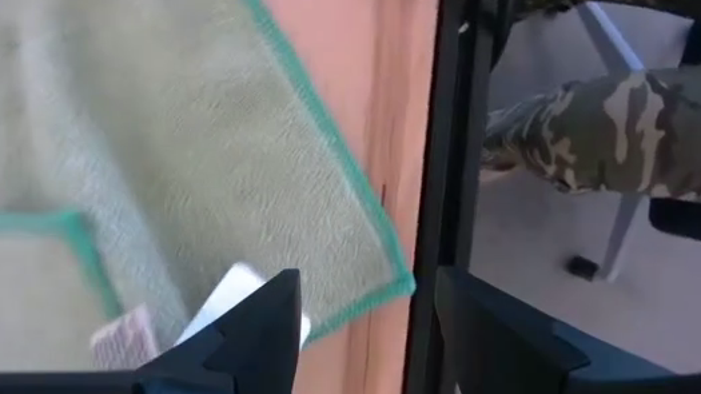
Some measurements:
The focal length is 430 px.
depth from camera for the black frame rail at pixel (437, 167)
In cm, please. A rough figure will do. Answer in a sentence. The range from the camera to the black frame rail at pixel (437, 167) is 17 centimetres.
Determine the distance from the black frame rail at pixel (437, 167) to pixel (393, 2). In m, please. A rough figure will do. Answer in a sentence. A string stretched from the black frame rail at pixel (437, 167) to pixel (393, 2) would measure 0.06 metres.
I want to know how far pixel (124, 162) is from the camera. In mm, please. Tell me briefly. The camera is separated from pixel (124, 162) by 147 millimetres.
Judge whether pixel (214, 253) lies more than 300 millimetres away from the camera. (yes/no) no
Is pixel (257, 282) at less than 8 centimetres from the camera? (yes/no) no
